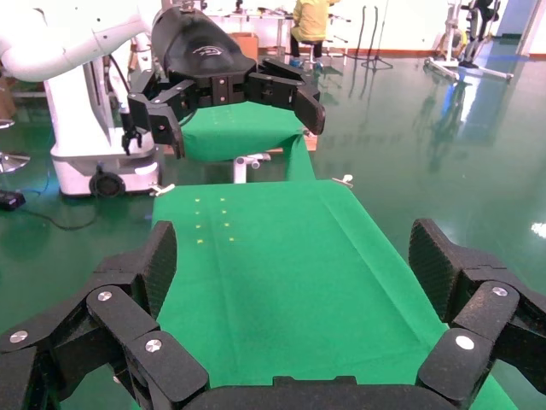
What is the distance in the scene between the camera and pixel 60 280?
158.2 centimetres

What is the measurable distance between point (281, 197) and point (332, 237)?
0.222m

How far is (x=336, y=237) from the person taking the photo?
0.919m

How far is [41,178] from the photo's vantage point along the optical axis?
7.566 ft

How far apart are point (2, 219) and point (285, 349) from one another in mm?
1953

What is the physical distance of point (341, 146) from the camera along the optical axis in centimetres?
293.5

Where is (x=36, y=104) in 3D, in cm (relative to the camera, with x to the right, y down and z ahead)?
(-227.2, -96.2, 353.7)

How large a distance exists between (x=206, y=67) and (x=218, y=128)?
4.082 ft

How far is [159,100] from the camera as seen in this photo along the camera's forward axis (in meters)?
0.265

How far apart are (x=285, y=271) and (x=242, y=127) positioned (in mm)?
879

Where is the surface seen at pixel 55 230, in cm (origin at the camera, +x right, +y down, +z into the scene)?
(-110.1, 12.8, 186.6)

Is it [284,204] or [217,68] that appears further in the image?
[284,204]

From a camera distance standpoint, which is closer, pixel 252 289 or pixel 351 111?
pixel 252 289

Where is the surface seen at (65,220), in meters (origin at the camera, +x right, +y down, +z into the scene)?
(-1.094, 0.083, 1.940)

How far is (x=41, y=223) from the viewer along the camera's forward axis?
75.57 inches

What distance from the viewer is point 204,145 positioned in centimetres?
151.8

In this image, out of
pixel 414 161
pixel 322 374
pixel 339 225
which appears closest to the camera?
pixel 322 374

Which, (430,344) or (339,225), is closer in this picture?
(430,344)

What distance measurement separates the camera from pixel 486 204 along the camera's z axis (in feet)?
7.395

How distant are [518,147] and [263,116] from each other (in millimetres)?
2361

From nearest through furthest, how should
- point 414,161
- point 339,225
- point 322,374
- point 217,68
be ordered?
1. point 217,68
2. point 322,374
3. point 339,225
4. point 414,161

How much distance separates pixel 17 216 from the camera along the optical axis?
1966 millimetres

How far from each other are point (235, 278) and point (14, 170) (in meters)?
2.297
